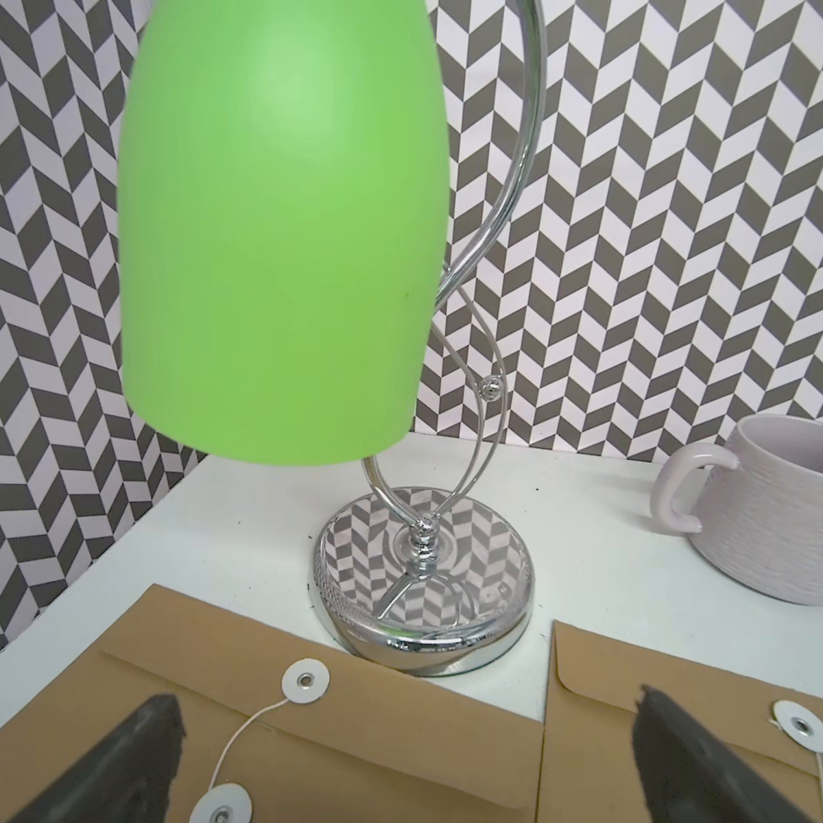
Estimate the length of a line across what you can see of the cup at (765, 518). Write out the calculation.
Physical span ≈ 13.2 cm
Endpoints: (737, 579), (811, 420)
Span in pixels = sqrt((811 - 737)^2 + (579 - 420)^2) = 175 px
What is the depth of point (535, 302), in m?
0.446
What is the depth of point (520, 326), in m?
0.458
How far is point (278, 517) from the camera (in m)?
0.386
